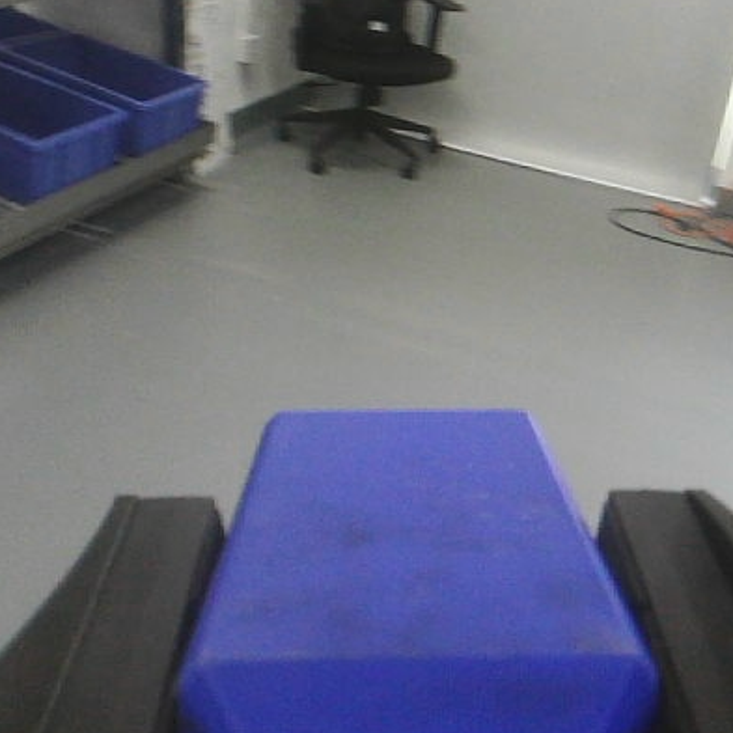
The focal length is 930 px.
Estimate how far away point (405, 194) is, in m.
3.210
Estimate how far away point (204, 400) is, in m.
1.941
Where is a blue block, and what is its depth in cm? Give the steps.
Position in the image: (414, 620)
Edge pixels: (209, 596), (622, 596)
Apparent size = 622 - 209 = 413 px
Real size ≈ 4.0 cm
Distance = focal length * real size / apparent size = 930 * 4.0 / 413 = 9.0 cm
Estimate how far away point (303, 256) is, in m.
2.660
